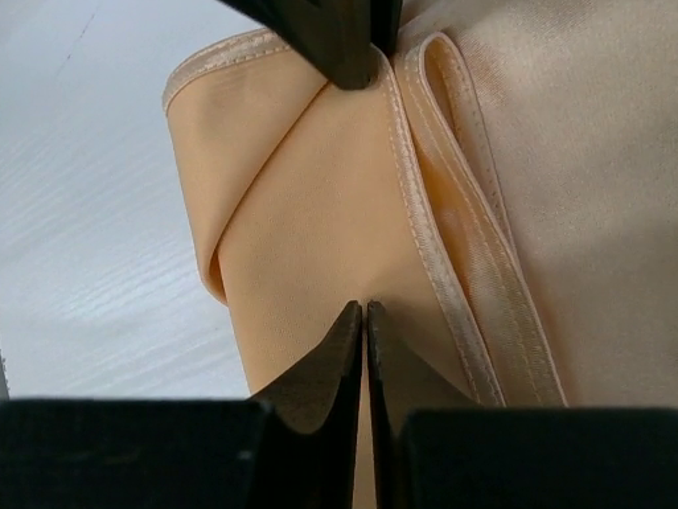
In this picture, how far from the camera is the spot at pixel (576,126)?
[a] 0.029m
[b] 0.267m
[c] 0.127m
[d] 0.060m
[c] 0.127m
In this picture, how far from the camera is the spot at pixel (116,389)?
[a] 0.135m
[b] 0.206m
[b] 0.206m
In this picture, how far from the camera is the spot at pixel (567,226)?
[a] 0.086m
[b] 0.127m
[b] 0.127m
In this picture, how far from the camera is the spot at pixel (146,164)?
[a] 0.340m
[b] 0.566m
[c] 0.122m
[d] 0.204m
[d] 0.204m
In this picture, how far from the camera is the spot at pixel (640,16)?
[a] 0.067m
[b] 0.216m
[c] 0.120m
[c] 0.120m
